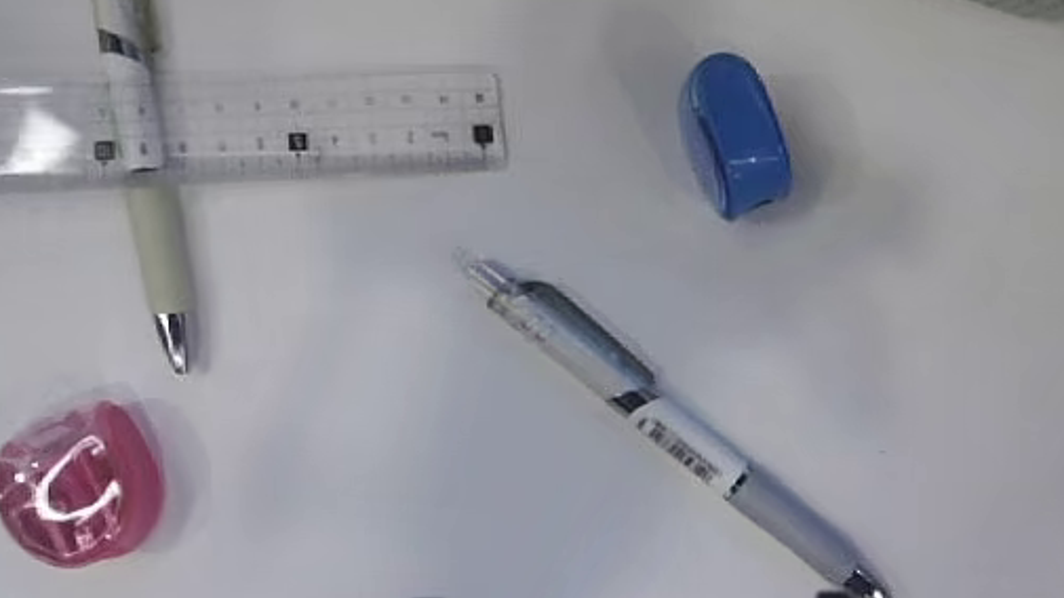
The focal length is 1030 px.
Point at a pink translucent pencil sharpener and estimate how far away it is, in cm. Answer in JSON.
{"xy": [74, 485], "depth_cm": 27.0}
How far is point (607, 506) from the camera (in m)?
0.290
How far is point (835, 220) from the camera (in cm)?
29.3
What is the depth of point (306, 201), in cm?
29.1
